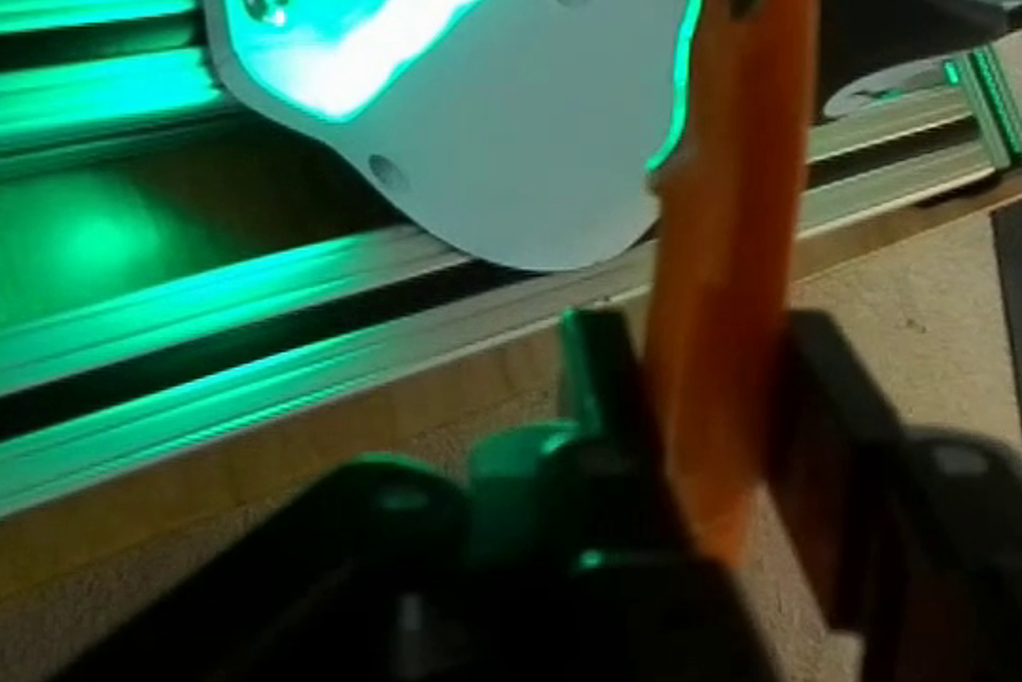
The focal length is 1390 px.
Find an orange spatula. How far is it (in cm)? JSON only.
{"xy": [739, 137], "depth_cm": 15.5}
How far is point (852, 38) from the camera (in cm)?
27.2
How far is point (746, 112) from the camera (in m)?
0.15
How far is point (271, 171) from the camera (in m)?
0.37
